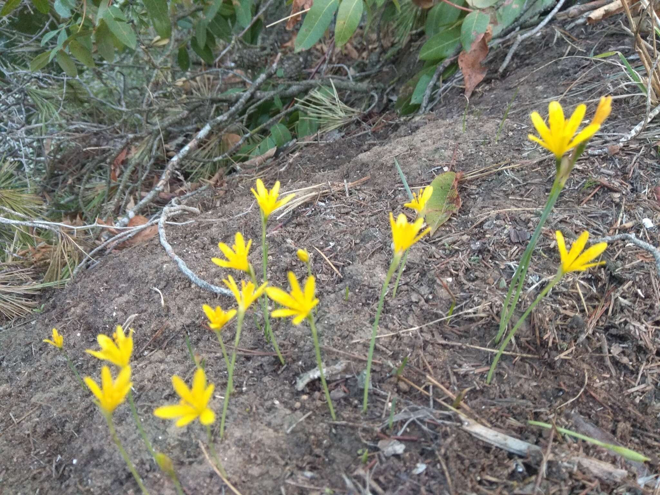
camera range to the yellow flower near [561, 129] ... 37 centimetres
